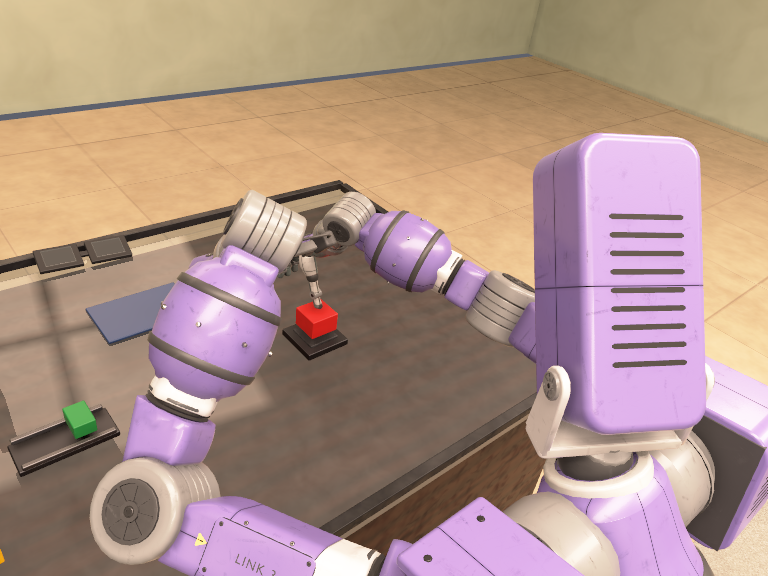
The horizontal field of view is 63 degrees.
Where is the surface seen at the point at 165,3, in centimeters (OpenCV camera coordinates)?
(-144.1, -187.7, 415.3)

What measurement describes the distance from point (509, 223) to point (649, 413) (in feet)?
10.05

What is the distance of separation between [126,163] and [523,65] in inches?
171.38

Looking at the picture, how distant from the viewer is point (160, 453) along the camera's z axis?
23.20 inches

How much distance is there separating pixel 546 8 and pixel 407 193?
4.00m

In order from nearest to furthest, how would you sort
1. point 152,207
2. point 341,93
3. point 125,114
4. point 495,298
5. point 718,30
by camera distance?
1. point 495,298
2. point 152,207
3. point 125,114
4. point 341,93
5. point 718,30

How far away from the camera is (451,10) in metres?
5.82

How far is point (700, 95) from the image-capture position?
5.62 meters

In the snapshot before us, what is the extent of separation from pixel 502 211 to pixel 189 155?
1.87 meters

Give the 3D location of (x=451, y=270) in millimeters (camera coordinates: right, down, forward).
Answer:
(104, -27, 971)

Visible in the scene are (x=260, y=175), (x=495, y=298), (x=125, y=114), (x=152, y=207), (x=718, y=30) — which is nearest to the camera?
(x=495, y=298)

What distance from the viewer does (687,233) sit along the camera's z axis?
546 millimetres

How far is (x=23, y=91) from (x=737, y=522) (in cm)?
437.5

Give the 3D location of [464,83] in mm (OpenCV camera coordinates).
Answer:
(720, -1830, 5634)

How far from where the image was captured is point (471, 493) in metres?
1.24

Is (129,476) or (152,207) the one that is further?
(152,207)

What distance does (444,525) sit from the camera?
51.9 cm

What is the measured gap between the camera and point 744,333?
2916mm

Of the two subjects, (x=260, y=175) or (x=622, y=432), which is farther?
(x=260, y=175)

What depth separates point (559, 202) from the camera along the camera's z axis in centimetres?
56.2

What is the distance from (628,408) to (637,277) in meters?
0.11

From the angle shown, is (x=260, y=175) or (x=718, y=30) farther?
(x=718, y=30)

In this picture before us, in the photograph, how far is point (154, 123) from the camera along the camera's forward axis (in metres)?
4.04
